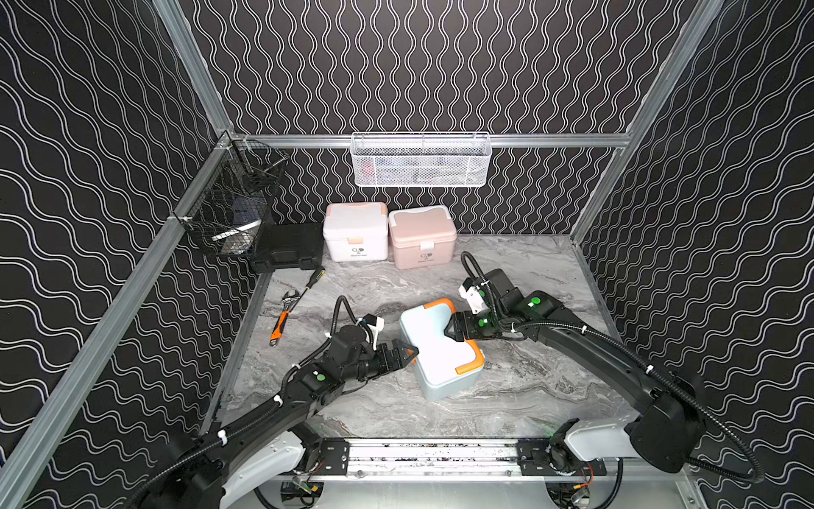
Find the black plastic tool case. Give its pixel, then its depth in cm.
(286, 244), 119.7 cm
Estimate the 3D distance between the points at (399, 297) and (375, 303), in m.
0.083
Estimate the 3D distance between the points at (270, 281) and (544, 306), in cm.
90.6
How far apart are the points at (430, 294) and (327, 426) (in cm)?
49.5
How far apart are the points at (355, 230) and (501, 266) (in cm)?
53.4
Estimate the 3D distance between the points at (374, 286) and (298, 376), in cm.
52.0
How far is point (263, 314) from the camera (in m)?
1.015
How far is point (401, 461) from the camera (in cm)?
76.8
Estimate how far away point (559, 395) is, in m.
0.856
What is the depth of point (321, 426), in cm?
80.8
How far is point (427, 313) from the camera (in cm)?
84.5
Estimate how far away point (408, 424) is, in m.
0.813
